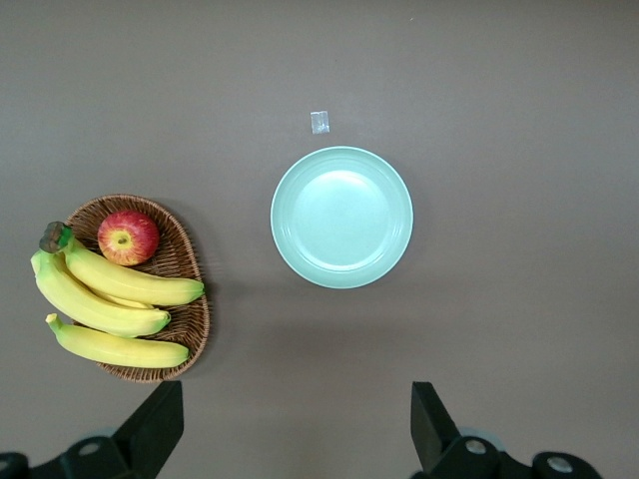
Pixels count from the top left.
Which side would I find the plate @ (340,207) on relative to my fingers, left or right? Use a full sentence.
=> For alignment with the plate @ (340,207), the direction of travel is right.
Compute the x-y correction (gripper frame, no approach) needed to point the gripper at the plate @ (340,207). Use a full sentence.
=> To line the gripper up with the plate @ (340,207) in its own frame, it should move 0.036 m to the right and 0.080 m up.
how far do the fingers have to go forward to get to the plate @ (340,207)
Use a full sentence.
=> The fingertips would draw even with the plate @ (340,207) after a forward move of 0.399 m.
